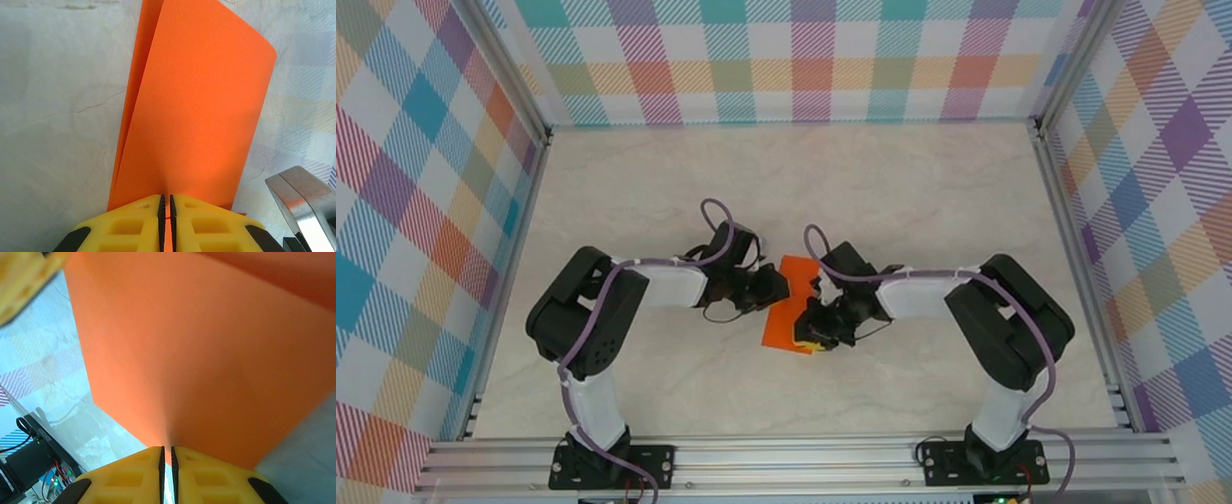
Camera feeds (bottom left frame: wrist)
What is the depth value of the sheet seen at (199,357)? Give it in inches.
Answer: I'd say 2.3 inches.
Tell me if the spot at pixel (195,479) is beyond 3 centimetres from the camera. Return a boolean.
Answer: true
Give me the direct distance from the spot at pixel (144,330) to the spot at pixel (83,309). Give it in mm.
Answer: About 36 millimetres, straight-line.
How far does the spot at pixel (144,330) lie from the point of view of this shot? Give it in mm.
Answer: It's 69 millimetres away.
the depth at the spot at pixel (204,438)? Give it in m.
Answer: 0.075 metres from the camera.
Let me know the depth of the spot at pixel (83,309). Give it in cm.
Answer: The depth is 8.7 centimetres.
